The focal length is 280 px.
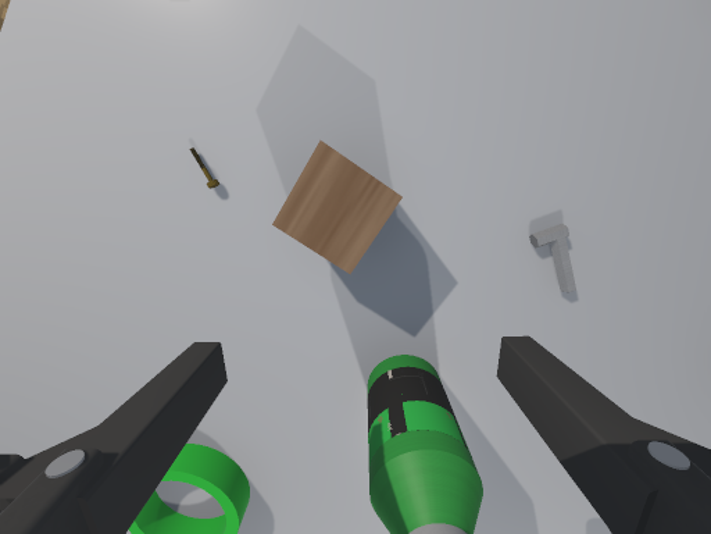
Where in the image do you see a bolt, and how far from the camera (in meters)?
(200,163), 0.174 meters

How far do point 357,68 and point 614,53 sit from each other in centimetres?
14.3

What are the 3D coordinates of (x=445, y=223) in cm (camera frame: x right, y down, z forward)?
(5.8, -2.9, 18.5)

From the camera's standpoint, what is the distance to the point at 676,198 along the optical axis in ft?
0.580

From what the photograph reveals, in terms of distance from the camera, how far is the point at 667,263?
187 millimetres

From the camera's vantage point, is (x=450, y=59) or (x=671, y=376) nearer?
(x=450, y=59)

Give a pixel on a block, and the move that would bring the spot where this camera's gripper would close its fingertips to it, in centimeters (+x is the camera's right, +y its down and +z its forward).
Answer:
(336,207), offset (-1.1, -5.8, 4.9)

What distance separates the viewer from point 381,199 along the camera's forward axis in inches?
5.37

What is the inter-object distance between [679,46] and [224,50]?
0.835ft

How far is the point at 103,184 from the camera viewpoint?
0.604 feet

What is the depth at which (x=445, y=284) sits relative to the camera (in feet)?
0.641

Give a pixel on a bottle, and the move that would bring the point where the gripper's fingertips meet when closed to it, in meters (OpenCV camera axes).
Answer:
(418,452), offset (0.028, 0.058, 0.044)

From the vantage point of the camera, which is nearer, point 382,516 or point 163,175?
point 382,516

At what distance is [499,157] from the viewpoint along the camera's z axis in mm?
173

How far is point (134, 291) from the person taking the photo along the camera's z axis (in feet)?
0.666

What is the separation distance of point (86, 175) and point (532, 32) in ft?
0.924

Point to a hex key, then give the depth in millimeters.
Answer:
(558, 253), 180 millimeters

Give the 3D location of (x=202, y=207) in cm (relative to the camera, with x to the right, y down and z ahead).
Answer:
(-10.1, -3.9, 18.6)

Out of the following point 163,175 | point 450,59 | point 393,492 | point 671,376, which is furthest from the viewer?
point 671,376

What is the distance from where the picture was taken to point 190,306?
205 millimetres

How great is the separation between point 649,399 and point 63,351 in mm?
449
